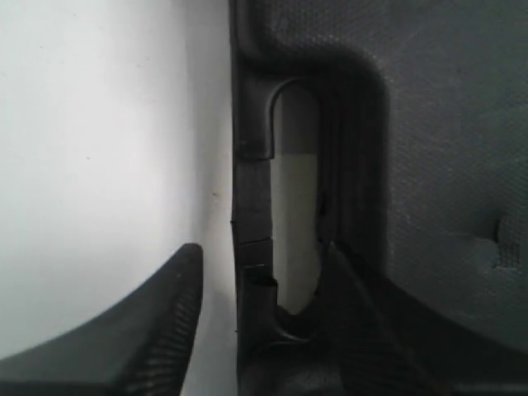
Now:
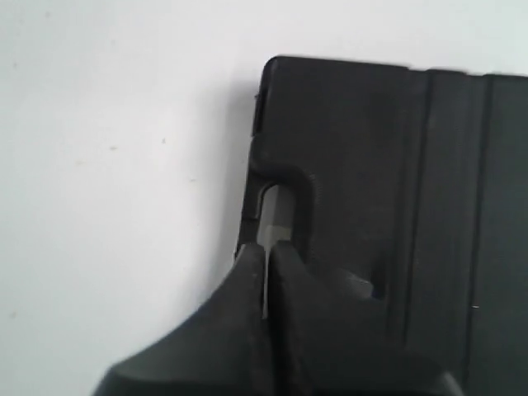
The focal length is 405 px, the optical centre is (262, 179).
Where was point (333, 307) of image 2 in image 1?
on the gripper
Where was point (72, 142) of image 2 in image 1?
out of view
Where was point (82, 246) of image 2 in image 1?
out of view
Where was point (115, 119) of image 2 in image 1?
out of view
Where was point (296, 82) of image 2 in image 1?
out of view
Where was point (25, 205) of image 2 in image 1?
out of view
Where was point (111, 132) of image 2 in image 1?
out of view
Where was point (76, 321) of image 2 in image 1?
out of view
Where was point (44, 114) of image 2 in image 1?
out of view
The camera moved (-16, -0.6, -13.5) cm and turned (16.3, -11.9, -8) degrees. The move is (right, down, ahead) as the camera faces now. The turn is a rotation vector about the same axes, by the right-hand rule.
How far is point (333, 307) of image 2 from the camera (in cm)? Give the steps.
Same point in image 1: it moves with the camera, so can't triangulate
Estimated depth ≈ 8.2 cm
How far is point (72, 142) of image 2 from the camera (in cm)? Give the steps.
Same point in image 1: out of view, so can't triangulate
Estimated depth ≈ 34.4 cm
